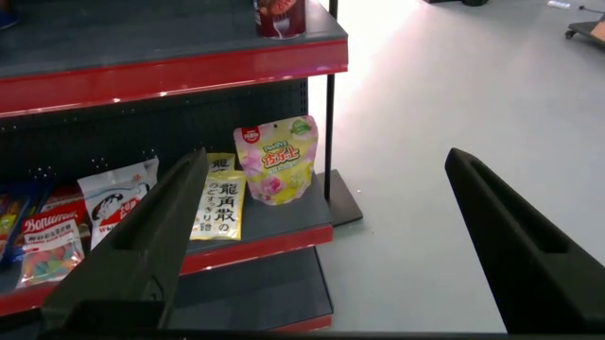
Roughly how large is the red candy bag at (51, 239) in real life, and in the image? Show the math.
Real span ≈ 15.3 cm
Edges: (49, 281), (54, 209)
Apparent span = √((54 - 49)² + (281 - 209)²) = 72 px
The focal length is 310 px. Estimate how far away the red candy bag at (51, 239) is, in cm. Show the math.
Depth = focal length · real span / apparent span = 310 · 15.3 / 72 = 65.9 cm
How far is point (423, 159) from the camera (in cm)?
160.2
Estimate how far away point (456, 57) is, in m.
2.308
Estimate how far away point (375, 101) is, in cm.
192.7
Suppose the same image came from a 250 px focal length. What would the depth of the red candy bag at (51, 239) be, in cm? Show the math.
Depth = focal length · real span / apparent span = 250 · 15.3 / 72 = 53.1 cm
